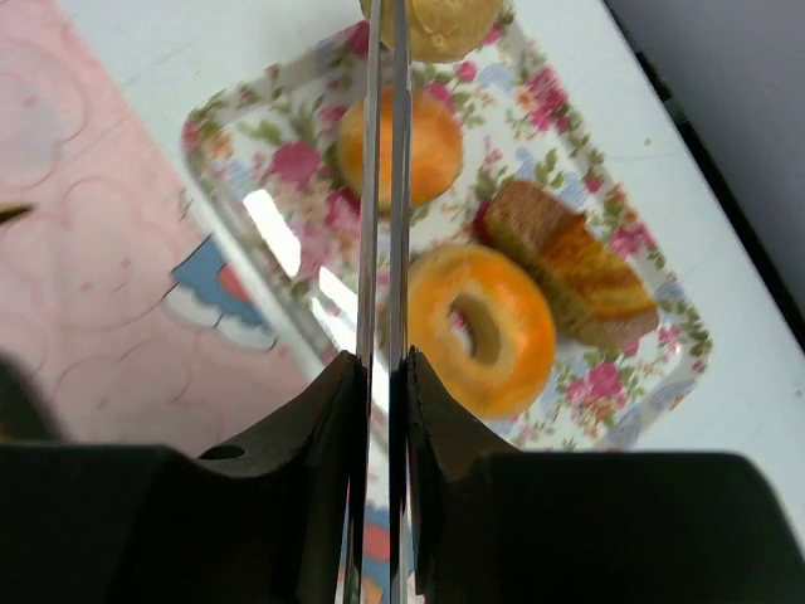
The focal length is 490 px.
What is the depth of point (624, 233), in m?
0.32
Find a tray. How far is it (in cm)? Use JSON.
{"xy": [258, 141], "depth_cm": 26.3}
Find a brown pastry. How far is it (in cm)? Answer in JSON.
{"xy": [599, 301], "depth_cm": 23.6}
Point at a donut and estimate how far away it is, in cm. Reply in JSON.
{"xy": [498, 378], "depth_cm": 25.0}
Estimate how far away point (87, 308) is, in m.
0.24
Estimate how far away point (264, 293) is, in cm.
26.0
